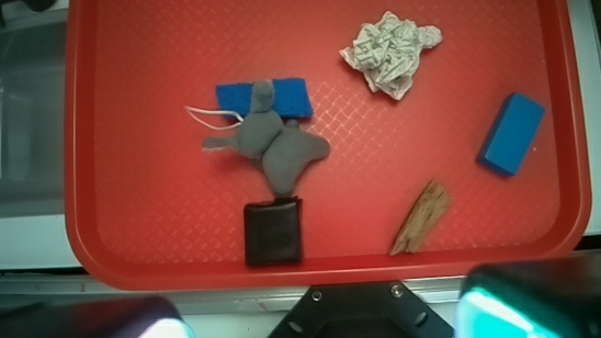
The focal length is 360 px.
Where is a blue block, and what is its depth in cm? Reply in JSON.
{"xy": [511, 133], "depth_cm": 27.5}
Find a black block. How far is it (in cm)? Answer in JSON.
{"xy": [272, 233], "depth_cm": 26.2}
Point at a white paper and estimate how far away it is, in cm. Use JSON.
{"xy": [389, 51], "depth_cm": 26.9}
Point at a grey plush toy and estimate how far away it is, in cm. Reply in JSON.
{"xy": [272, 146], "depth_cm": 25.7}
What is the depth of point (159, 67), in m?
0.287
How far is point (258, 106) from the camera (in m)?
0.253
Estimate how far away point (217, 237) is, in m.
0.277
